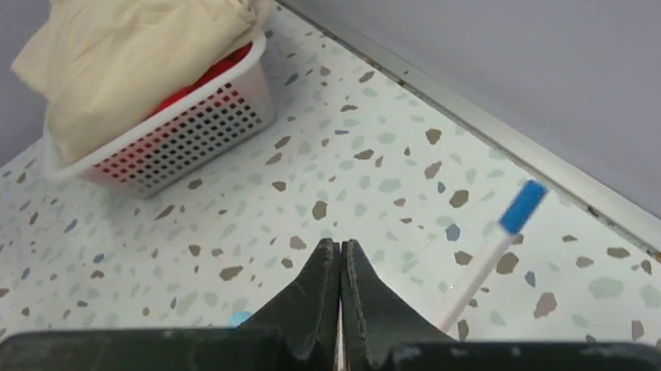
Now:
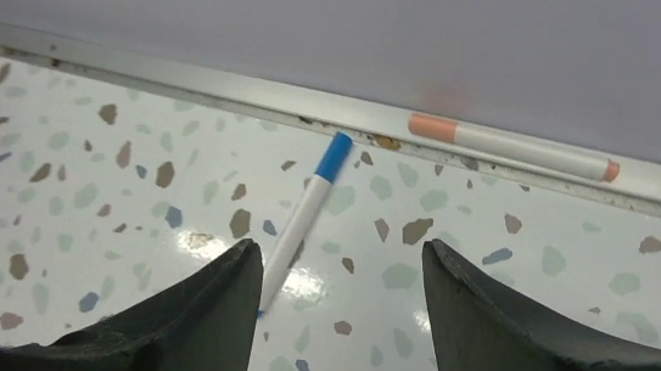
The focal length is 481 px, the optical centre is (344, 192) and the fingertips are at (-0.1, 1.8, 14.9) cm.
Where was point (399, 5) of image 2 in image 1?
out of view
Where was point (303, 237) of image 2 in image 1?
[558, 301]
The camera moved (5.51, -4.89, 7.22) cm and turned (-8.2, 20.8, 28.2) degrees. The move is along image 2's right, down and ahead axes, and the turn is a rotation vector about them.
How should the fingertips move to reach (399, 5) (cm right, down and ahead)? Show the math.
Match in image 1: out of view, so can't triangulate
Depth by eye: about 21.2 cm
Right of the camera = (x - centre x) * depth / focal length = (399 - 344) * 21.2 / 481 = 2.4 cm
Down from the camera = (y - centre y) * depth / focal length = (5 - 192) * 21.2 / 481 = -8.2 cm
Offset = (right, down, depth) - fingertips = (2.4, -8.2, 21.2) - (-0.1, 1.8, 14.9) = (2.5, -10.0, 6.3) cm
Between the fingers? no
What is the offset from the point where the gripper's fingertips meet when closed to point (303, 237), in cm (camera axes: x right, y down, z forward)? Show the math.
Match in image 1: (558, 301)
Lens distortion: small
Corrected for the turn = (558, 301) rotated by (8.2, -20.8, -28.2) degrees = (383, 164)
Parallax in x = 383 - 303 = 80 px
Pixels from centre = 383 - 344 = 39 px
Depth = (focal length * move right - pixels from centre * move ahead) / parallax = (481 * 5.51 - 39 * 7.22) / 80 = (2650.31 - 281.58) / 80 = 2368.73 / 80 = 29.6 cm
Right of the camera = (x - centre x) * depth / focal length = (303 - 344) * 29.6 / 481 = -2.5 cm
Down from the camera = (y - centre y) * depth / focal length = (237 - 192) * 29.6 / 481 = 2.8 cm
Offset = (right, down, depth) - fingertips = (-2.5, 2.8, 29.6) - (-0.1, 1.8, 14.9) = (-2.4, 1.0, 14.7) cm
Between the fingers? no
